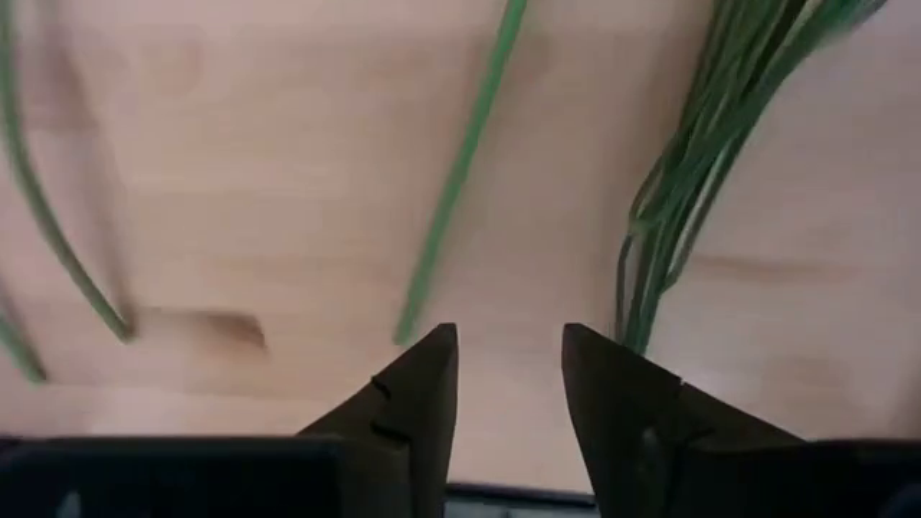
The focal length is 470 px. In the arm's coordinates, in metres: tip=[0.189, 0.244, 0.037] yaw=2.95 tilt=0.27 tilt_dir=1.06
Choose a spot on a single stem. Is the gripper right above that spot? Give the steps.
Single stem: pixel (461, 173)
Spot straight below the gripper: (509, 243)
Error right in the picture ≈ -0.016 m
Error up in the picture ≈ 0.022 m
Picture right, in the arm's axes = (cos(yaw), sin(yaw)) = (cos(2.95), sin(2.95)) = (-0.982, 0.190)
Picture up, in the arm's axes = (-sin(yaw), cos(yaw)) = (-0.190, -0.982)
Move = error right × picture right + error up × picture up = -0.016 × (-0.982, 0.190) + 0.022 × (-0.190, -0.982) = (0.012, -0.025) m
New position = tip + move = (0.189, 0.244) + (0.012, -0.025) = (0.201, 0.219) m
Distance to move = √(0.012² + (-0.025)²) = 0.028 m
Lined up (within 0.02 m)? 0.028 ≥ 0.02, so no
